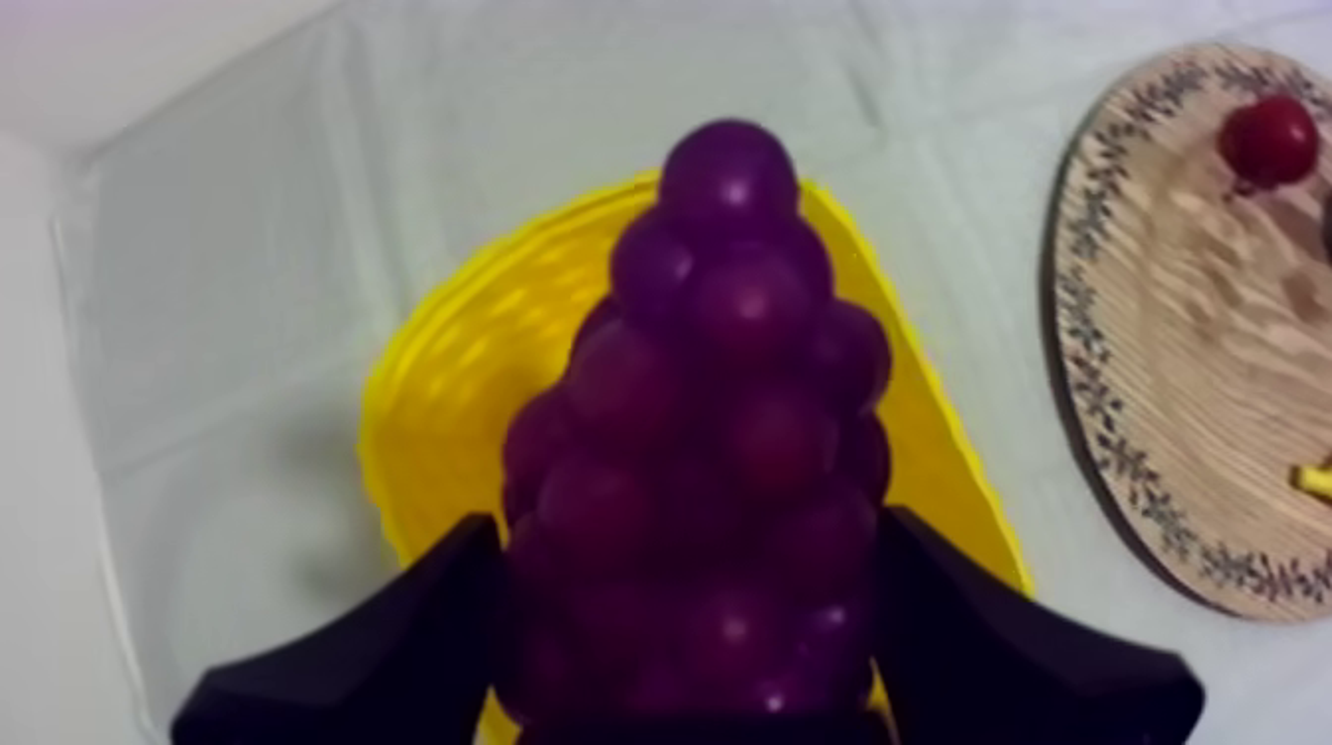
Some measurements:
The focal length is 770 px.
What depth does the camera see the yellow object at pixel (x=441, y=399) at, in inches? 12 in.
